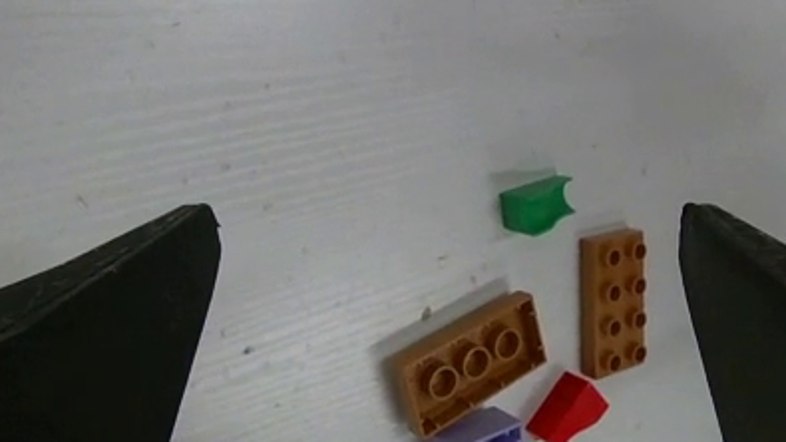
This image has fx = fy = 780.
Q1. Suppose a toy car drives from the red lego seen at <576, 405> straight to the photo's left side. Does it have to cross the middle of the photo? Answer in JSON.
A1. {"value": "yes"}

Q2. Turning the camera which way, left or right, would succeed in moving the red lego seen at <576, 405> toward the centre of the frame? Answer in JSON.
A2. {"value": "right"}

